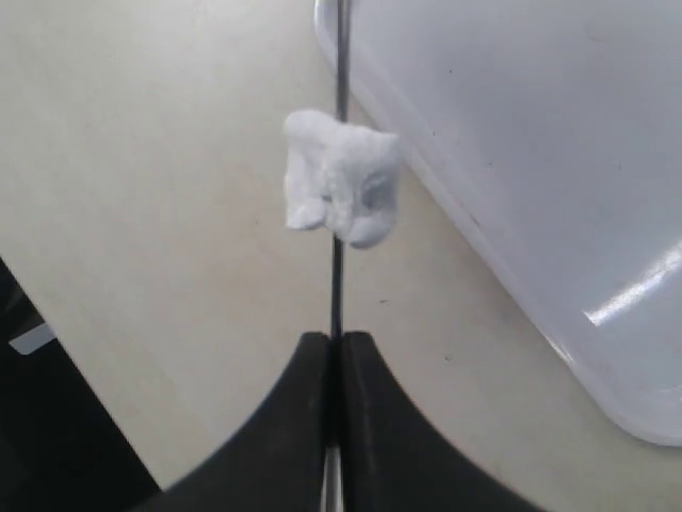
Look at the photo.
The camera is separated from point [157, 73] by 11 in.
The 3D distance between point [436, 341] and point [240, 66] comes to 6 in.
For point [436, 341] versus point [37, 173], the deeper object is point [37, 173].
The picture puts point [86, 330] at a depth of 11 in.
Of point [546, 134] and point [160, 120], the lower depth value goes to point [546, 134].
Measured in 3D, the distance from point [37, 173] to point [86, 330] is 4 in.
Point [240, 66] is at a depth of 10 in.
